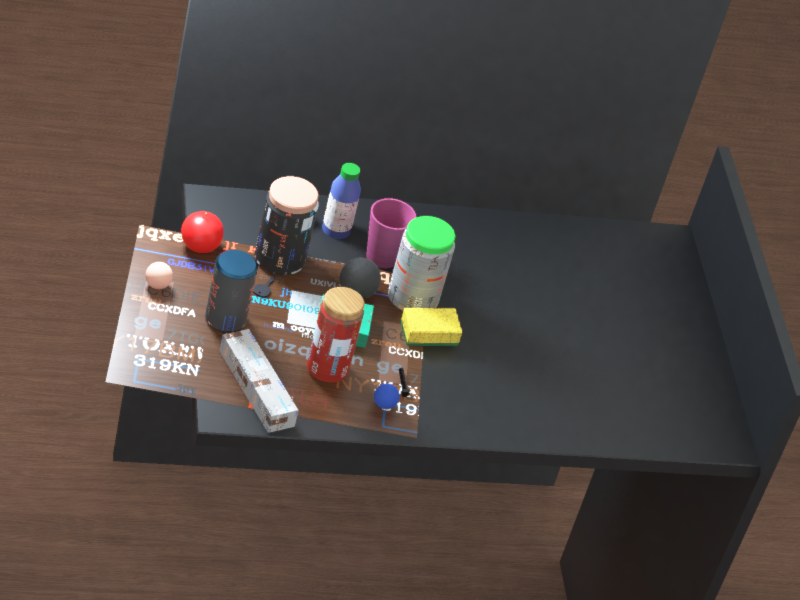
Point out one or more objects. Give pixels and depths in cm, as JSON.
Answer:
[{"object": "ball", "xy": [386, 396], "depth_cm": 346.5}, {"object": "jar", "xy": [335, 334], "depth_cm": 343.2}]

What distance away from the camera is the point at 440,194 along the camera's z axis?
4.150m

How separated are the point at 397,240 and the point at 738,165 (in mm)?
2195

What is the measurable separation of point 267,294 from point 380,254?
8.20 inches

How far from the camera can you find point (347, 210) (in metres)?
3.717

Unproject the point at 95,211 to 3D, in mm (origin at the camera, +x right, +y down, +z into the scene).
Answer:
(-682, -198, 5087)

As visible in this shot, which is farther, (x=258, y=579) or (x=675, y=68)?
(x=258, y=579)

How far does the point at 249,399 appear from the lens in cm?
344.3

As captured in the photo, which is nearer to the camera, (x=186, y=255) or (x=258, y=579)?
(x=186, y=255)

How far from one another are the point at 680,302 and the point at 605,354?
0.208 meters

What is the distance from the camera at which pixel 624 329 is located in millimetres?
3736

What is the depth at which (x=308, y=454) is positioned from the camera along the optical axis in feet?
15.104

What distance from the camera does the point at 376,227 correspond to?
366.8 centimetres

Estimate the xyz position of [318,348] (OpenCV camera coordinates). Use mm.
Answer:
(-124, 74, 3467)

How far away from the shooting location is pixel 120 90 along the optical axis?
541.5cm

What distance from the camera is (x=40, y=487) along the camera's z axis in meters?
4.470

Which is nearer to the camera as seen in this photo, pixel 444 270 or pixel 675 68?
pixel 444 270

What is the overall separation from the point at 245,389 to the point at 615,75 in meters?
0.980
